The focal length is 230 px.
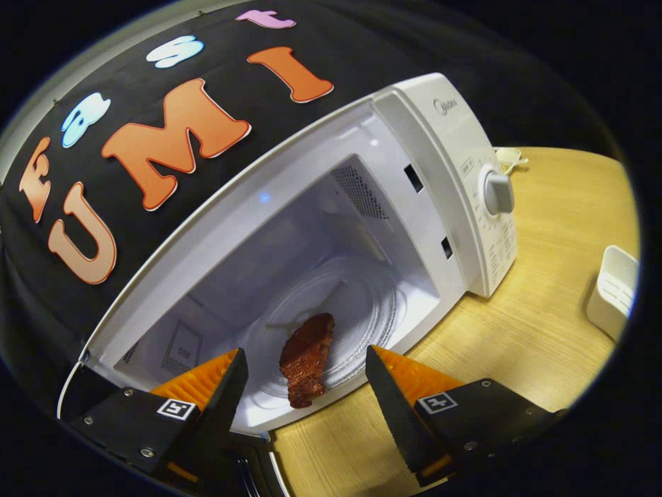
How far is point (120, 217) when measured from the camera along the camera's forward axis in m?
0.41

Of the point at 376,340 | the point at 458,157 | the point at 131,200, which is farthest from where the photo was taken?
the point at 131,200

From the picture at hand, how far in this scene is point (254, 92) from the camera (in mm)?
451

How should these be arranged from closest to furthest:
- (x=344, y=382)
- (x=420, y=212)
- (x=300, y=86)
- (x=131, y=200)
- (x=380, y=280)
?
(x=420, y=212) → (x=344, y=382) → (x=380, y=280) → (x=131, y=200) → (x=300, y=86)

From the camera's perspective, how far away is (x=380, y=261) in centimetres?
29.3

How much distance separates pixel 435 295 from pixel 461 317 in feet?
0.20

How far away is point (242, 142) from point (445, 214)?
509mm

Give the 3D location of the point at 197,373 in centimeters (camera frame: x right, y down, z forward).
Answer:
(-6.6, 7.4, 8.8)

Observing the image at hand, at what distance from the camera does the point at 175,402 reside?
5.3 centimetres

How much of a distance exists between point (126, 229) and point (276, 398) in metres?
0.57

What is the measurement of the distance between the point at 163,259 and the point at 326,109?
62.8 centimetres

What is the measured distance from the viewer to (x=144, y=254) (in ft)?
1.50

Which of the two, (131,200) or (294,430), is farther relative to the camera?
(131,200)

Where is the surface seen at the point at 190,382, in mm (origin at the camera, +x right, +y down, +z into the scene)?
(-65, 74, 78)

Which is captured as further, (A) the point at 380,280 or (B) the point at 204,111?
(B) the point at 204,111

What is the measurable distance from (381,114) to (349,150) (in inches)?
1.62

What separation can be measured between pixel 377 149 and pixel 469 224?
0.10m

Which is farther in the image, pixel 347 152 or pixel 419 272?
pixel 419 272

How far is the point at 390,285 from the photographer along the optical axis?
0.27m

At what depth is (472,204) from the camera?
150 mm

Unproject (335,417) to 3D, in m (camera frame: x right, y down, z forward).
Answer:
(0.015, 0.224, 0.199)

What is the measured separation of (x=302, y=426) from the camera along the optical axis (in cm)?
20.2

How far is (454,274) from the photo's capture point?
214mm
